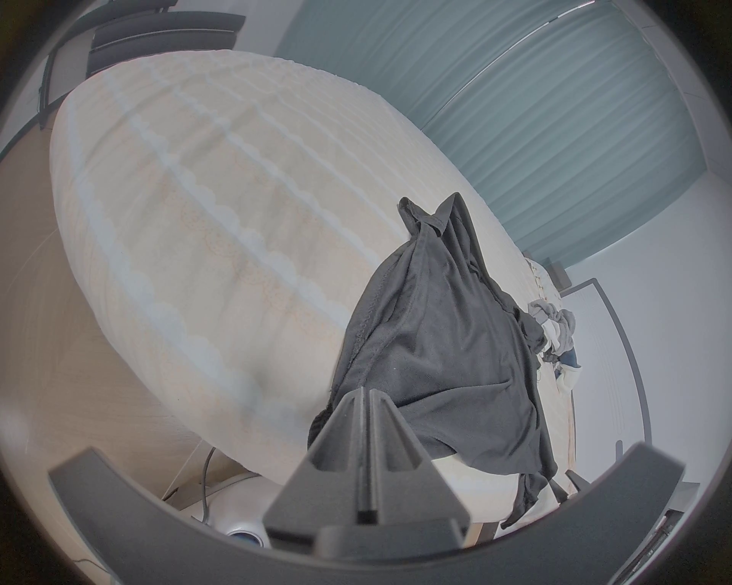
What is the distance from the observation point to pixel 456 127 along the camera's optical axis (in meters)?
1.08

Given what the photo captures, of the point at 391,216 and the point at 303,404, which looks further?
the point at 391,216

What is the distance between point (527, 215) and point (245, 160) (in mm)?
1843

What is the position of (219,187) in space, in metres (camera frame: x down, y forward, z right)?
(-0.083, 0.124, -0.117)

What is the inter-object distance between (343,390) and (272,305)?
0.07 m

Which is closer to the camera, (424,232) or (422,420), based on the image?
(422,420)

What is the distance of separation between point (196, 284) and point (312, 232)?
0.319ft

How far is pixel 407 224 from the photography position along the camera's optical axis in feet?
0.83

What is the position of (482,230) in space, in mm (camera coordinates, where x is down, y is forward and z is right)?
(-197, 558, 375)

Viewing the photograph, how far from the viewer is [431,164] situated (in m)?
0.56

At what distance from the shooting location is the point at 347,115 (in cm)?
34.6

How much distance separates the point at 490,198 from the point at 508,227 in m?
0.30

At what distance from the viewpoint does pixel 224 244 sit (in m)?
0.11

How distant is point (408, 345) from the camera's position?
0.492 ft

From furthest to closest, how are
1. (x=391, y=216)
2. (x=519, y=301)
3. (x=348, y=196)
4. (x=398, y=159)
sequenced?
(x=519, y=301) > (x=398, y=159) > (x=391, y=216) > (x=348, y=196)

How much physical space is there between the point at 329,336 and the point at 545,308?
0.76 m

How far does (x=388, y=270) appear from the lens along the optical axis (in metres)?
0.19

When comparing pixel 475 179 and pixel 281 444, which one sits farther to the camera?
pixel 475 179

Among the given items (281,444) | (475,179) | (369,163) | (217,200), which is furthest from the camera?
(475,179)

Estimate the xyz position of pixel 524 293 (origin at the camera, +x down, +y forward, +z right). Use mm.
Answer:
(6, 625, 606)

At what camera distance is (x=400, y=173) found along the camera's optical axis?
0.34m

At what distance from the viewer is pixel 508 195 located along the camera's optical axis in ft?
4.00

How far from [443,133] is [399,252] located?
1.56 m
